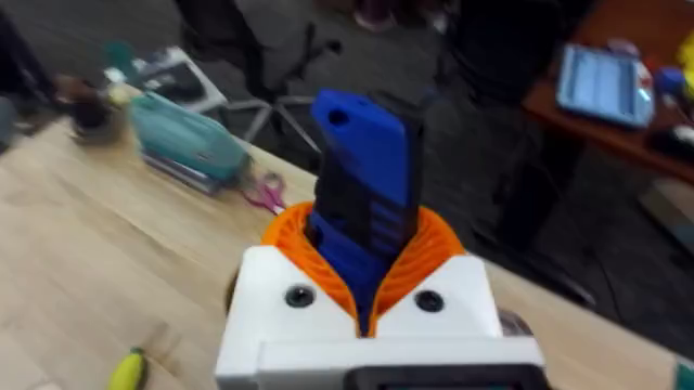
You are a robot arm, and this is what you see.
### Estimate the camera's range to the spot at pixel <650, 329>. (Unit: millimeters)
approx. 1491 millimeters

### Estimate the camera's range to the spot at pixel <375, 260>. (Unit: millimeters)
approx. 165 millimeters

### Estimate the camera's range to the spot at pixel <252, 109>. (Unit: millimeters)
approx. 2030 millimeters

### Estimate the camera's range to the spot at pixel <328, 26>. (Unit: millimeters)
approx. 2976 millimeters

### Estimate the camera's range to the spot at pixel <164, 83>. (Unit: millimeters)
approx. 1492 millimeters

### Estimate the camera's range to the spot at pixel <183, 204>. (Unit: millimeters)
approx. 764 millimeters

